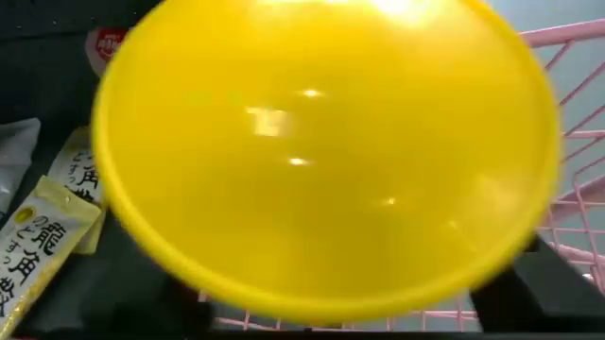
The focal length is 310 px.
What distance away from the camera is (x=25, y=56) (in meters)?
0.36

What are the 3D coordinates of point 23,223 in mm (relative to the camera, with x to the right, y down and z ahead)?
(-363, 68, 401)

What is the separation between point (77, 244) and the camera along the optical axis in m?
0.38

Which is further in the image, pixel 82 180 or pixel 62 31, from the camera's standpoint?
pixel 82 180

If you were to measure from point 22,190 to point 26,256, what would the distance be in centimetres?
14.2

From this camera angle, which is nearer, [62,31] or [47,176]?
[62,31]

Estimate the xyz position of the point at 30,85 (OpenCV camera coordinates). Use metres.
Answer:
(-0.367, -0.116, 0.416)

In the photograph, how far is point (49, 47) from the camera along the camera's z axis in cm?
34.4

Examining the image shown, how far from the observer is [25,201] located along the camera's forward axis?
422 millimetres

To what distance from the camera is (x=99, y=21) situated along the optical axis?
0.30 m

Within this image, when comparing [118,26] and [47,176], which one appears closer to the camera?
[118,26]

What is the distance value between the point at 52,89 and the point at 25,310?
0.911ft

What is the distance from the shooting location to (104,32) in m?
0.28

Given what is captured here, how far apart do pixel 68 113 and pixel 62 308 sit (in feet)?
0.92

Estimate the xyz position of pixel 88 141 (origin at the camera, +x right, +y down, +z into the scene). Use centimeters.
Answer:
(-31.8, -4.4, 45.8)

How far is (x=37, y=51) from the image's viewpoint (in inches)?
13.87

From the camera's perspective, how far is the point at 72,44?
1.095ft

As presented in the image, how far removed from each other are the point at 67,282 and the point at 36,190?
14.9cm

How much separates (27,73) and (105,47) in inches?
7.99

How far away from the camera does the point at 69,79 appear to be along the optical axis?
0.39 m
